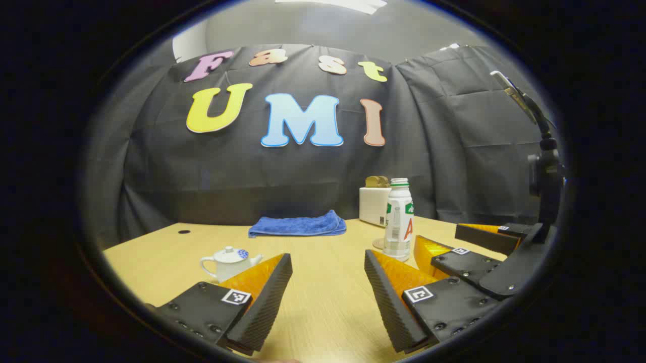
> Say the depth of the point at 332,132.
Looks like 72.1 cm.
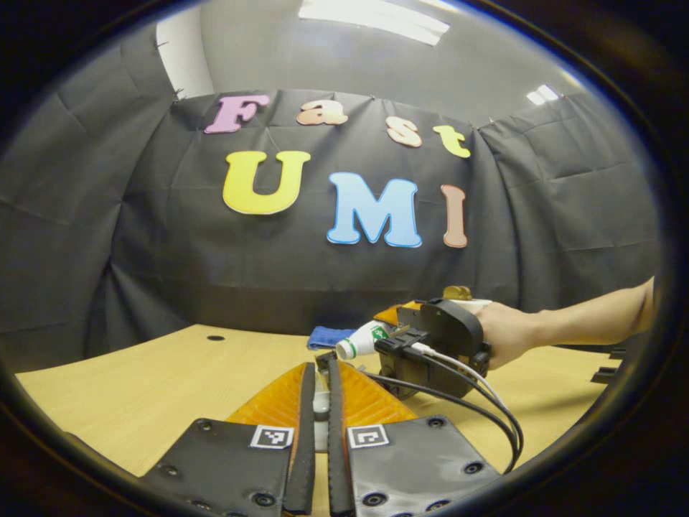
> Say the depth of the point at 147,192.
Looks like 67.7 cm.
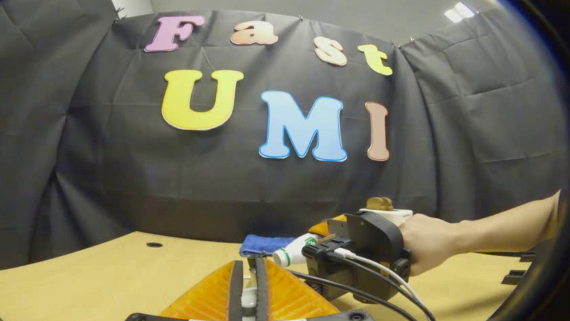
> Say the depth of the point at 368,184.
Looks like 91.5 cm.
